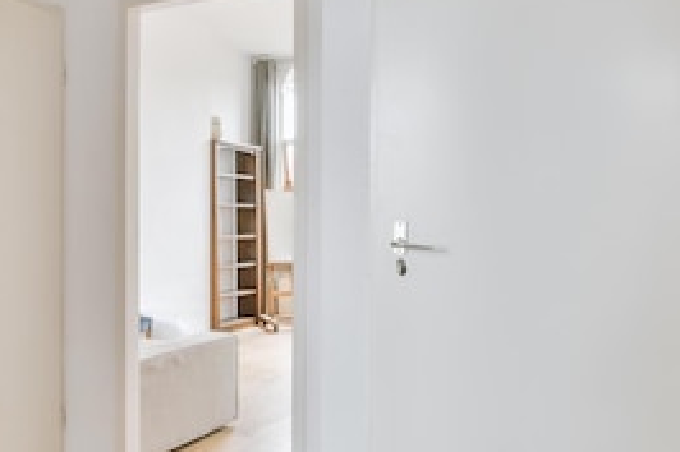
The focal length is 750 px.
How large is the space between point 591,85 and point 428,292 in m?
0.63

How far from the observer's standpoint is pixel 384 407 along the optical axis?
2.02 m

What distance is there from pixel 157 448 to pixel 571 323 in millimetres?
2343

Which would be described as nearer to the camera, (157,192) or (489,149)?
(489,149)

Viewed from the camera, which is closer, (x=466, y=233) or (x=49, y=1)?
(x=466, y=233)

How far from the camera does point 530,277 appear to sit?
1.87 m

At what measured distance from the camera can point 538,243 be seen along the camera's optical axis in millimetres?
1866

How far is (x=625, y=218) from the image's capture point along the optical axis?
5.88 feet

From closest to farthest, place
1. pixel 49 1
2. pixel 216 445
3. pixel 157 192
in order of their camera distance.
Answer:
pixel 49 1 < pixel 216 445 < pixel 157 192

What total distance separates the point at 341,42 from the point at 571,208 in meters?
0.79

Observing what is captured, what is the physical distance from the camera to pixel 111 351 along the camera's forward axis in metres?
3.15

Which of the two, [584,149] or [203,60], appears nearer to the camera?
[584,149]

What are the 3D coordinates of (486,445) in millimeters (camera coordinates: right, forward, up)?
(359, 1900, -553)

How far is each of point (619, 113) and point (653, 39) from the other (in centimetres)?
17

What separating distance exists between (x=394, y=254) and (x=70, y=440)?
6.68ft

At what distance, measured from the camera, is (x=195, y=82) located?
23.2ft

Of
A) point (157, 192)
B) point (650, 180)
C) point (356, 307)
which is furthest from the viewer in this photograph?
point (157, 192)

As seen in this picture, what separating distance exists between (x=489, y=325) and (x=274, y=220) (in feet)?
21.1

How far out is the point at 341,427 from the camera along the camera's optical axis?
2105 mm

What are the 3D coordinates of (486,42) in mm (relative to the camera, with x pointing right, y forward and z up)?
(354, 1923, 453)

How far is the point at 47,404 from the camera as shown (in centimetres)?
316

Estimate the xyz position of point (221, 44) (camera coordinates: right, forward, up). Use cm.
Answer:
(-123, 754, 183)

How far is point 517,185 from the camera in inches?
74.2
